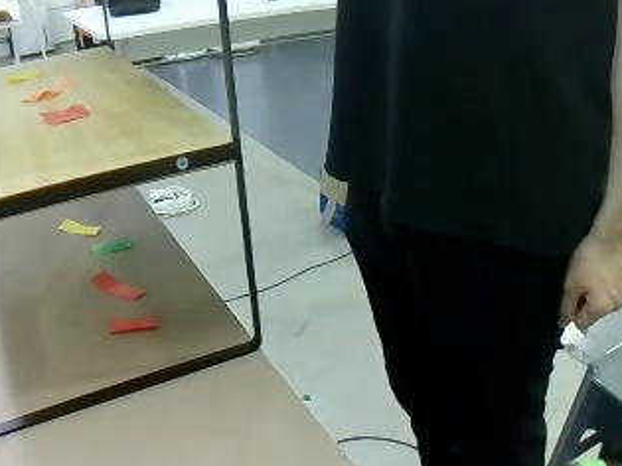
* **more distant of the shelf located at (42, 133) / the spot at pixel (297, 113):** the spot at pixel (297, 113)
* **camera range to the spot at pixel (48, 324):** 56.4 cm
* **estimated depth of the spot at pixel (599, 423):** 108.7 cm
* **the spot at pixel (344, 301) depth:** 217.2 cm
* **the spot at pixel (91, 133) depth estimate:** 48.5 cm
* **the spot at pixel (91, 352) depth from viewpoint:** 52.5 cm
